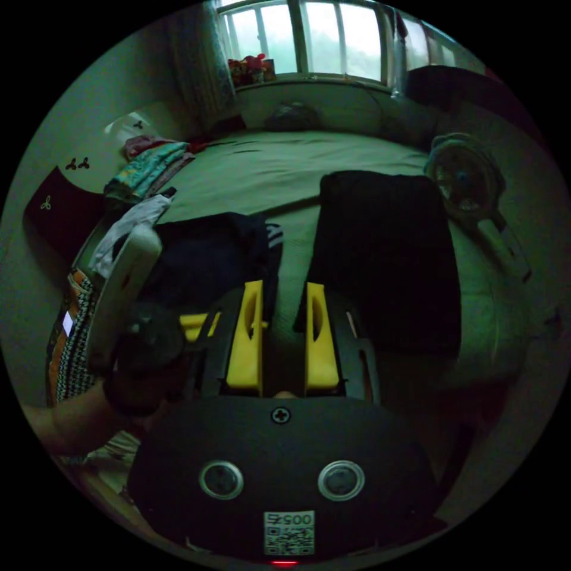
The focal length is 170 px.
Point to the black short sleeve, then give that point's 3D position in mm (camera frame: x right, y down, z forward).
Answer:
(386, 244), at (146, -67, 213)

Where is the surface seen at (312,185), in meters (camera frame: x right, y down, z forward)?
(0.086, -0.352, 0.493)

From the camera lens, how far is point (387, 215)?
0.23 m

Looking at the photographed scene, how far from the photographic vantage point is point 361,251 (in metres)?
0.22

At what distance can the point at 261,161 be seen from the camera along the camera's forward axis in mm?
641

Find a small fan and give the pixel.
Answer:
(467, 178)

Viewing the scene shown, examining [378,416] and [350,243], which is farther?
[350,243]

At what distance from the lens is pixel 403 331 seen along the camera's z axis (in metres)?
0.18

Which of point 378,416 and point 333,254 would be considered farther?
point 333,254

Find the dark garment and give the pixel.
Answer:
[214,256]

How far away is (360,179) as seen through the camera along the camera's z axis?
292mm

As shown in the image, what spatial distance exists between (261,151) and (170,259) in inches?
31.25

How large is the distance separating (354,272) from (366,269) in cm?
1.8

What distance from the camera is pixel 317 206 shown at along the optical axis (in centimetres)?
42.7

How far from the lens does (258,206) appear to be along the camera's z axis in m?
0.46

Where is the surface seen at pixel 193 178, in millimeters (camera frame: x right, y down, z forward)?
(-481, -575, 663)

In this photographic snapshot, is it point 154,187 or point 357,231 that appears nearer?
point 357,231

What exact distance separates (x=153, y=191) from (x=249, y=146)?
667mm

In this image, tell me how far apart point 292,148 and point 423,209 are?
33.83 inches

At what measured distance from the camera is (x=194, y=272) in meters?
0.36
